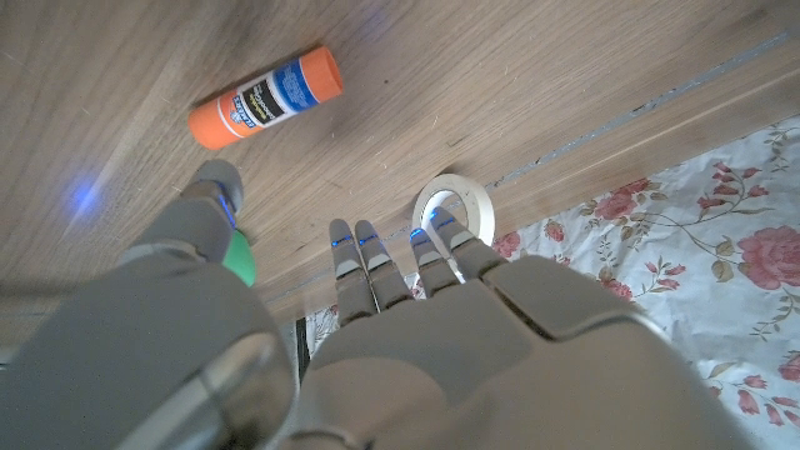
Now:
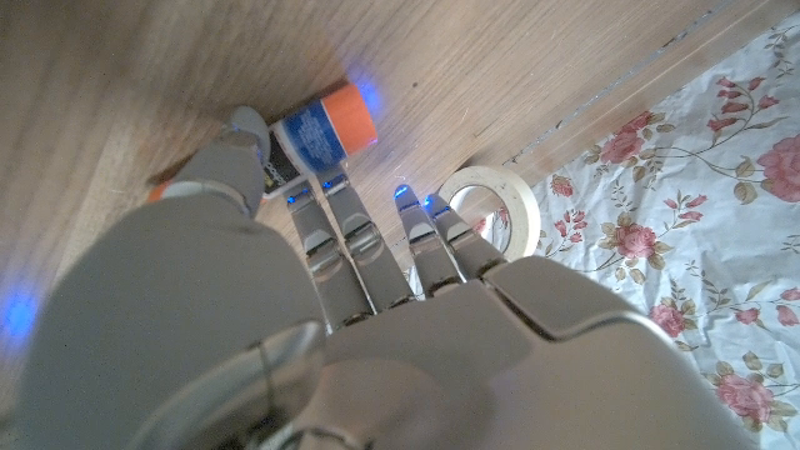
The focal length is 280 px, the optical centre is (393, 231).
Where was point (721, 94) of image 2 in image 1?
[716, 176]
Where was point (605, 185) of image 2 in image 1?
[594, 238]
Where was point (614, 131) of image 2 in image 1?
[611, 190]
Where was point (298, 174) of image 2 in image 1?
[283, 112]
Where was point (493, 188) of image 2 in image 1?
[459, 193]
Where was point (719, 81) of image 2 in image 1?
[716, 164]
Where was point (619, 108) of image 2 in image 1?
[606, 163]
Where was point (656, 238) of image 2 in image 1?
[632, 297]
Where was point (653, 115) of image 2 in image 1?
[649, 183]
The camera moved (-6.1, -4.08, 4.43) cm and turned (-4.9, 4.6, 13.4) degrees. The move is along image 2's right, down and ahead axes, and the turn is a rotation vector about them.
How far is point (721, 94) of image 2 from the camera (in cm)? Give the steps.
Same point in image 1: (716, 176)
Lens distortion: small, but non-square pixels can throw off triangulation
Depth ≈ 43.5 cm
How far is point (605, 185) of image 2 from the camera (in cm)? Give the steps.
Same point in image 1: (594, 238)
Lens distortion: small
With the camera's turn undone = (594, 238) rotated by (4.9, -4.6, -13.4) degrees = (557, 172)
Parallax in x = 557 - 605 = -48 px
Pixels from centre = 557 - 393 = 164 px
Depth = (focal length · move right - pixels from centre · move ahead) / parallax = (280 · (-6.1) - 164 · 4.43) / (-48) = (-1708 - 726.52) / (-48) = -2434.52 / (-48) = 50.7 cm
